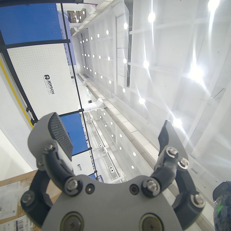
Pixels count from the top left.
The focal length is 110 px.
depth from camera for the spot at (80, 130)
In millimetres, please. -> Depth: 2833 mm.
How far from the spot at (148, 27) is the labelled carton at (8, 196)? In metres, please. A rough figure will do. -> I get 5.32 m.
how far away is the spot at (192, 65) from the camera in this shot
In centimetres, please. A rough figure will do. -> It's roughly 326 cm from the lens.
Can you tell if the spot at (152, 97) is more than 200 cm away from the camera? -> yes
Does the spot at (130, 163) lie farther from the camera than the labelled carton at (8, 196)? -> yes
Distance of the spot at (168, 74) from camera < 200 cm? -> no
